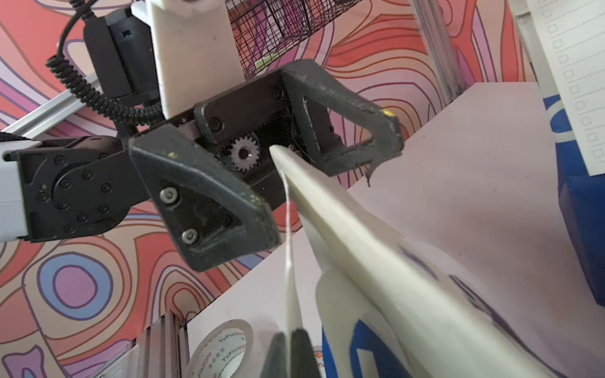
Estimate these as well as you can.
Between the surface at (x=38, y=292) and the surface at (x=143, y=162), the more distant from the lens is the surface at (x=38, y=292).
The depth of the surface at (x=565, y=175) is 9.5 inches.
Along the camera's viewing axis, the surface at (x=126, y=66) is 8.9 inches out.
The distance between the lens and the surface at (x=531, y=36) is 8.9 inches.
From where the picture was taken, the surface at (x=116, y=162) is about 8.9 inches away.
As the crow flies, the surface at (x=143, y=162) to the surface at (x=589, y=178) is 11.0 inches.
